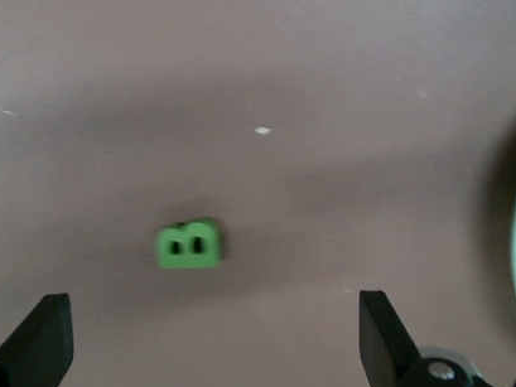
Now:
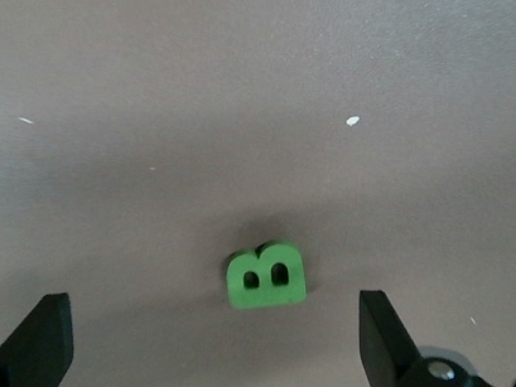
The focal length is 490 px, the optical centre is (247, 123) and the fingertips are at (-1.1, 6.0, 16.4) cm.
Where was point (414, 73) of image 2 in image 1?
[314, 98]
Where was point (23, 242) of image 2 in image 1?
[1, 208]
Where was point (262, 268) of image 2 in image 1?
[183, 239]
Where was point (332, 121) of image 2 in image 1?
[246, 130]
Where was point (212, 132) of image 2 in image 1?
[152, 132]
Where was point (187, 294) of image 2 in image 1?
[125, 253]
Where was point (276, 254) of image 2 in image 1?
[196, 229]
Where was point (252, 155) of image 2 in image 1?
[182, 152]
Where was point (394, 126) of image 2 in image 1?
[295, 137]
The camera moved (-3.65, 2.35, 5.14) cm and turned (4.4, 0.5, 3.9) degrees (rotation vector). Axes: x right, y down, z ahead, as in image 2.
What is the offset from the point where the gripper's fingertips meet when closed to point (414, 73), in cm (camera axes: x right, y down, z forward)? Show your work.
Match in image 1: (314, 98)
Lens distortion: small
Corrected for the turn = (314, 98) rotated by (-4.4, -0.5, -3.9) degrees = (309, 131)
Shift in x = 309 - 414 = -105 px
Pixels from centre = 309 - 247 = 62 px
Depth = (focal length * move right - pixels from centre * move ahead) / shift = (490 * (-3.65) - 62 * 5.14) / (-105) = (-1788.5 - 318.68) / (-105) = -2107.18 / (-105) = 20.1 cm
Right of the camera = (x - centre x) * depth / focal length = (414 - 247) * 20.1 / 490 = 6.9 cm
Down from the camera = (y - centre y) * depth / focal length = (73 - 123) * 20.1 / 490 = -2.1 cm
From the fingertips = (right, down, depth) - fingertips = (6.9, -2.1, 20.1) - (-1.1, 6.0, 16.4) = (8.0, -8.1, 3.7) cm
If I closed now, would that point be between the fingertips? no
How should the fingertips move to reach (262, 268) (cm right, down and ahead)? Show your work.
Match in image 1: (183, 239)
Lens distortion: small
Corrected for the turn = (183, 239) rotated by (-4.4, -0.5, -3.9) degrees = (187, 284)
Shift in x = 187 - 262 = -75 px
Pixels from centre = 187 - 247 = -60 px
Depth = (focal length * move right - pixels from centre * move ahead) / shift = (490 * (-3.65) - (-60) * 5.14) / (-75) = (-1788.5 - (-308.4)) / (-75) = -1480.1 / (-75) = 19.7 cm
Right of the camera = (x - centre x) * depth / focal length = (262 - 247) * 19.7 / 490 = 0.6 cm
Down from the camera = (y - centre y) * depth / focal length = (268 - 123) * 19.7 / 490 = 5.8 cm
From the fingertips = (right, down, depth) - fingertips = (0.6, 5.8, 19.7) - (-1.1, 6.0, 16.4) = (1.7, -0.2, 3.3) cm
If I closed now, would that point be between the fingertips? no
